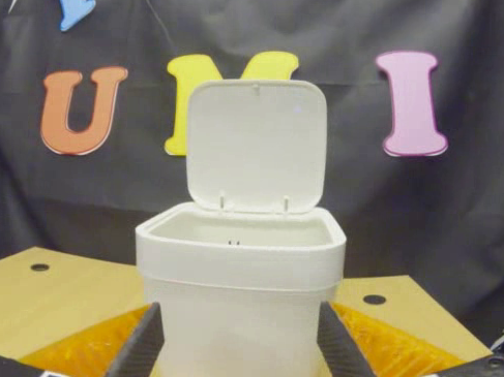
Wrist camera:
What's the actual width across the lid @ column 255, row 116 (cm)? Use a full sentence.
In reality, the lid @ column 255, row 116 is 18.9 centimeters wide.
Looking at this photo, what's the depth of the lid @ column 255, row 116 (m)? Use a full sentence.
The lid @ column 255, row 116 has a depth from the camera of 0.443 meters.
